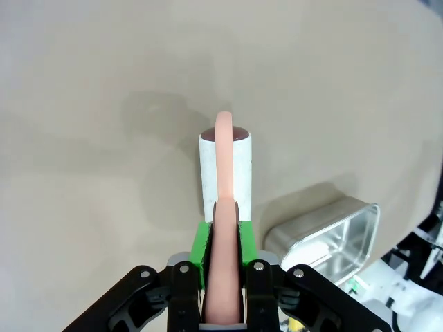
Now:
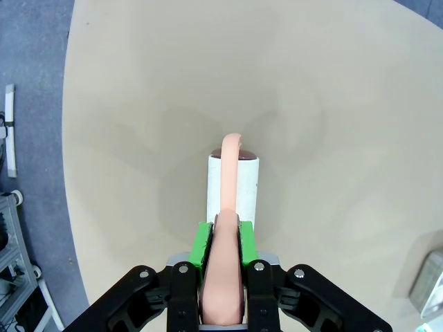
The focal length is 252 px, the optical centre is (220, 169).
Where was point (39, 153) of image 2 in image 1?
out of view
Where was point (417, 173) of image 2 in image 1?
[174, 137]
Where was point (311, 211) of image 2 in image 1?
[27, 225]
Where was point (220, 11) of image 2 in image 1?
out of view
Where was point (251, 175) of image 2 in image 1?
moved
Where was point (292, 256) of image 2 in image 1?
[39, 272]
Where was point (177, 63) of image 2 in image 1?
out of view
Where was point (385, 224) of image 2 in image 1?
[144, 217]
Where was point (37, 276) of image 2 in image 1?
out of view
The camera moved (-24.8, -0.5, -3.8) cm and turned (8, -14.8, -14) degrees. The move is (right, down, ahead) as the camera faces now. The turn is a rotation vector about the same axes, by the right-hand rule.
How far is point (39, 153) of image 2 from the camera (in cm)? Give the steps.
Same point in image 1: out of view, so can't triangulate
Depth by eye: about 105.3 cm
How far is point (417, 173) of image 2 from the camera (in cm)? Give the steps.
Same point in image 1: (174, 137)
Lens distortion: too large to triangulate
Depth by eye: about 27.1 cm
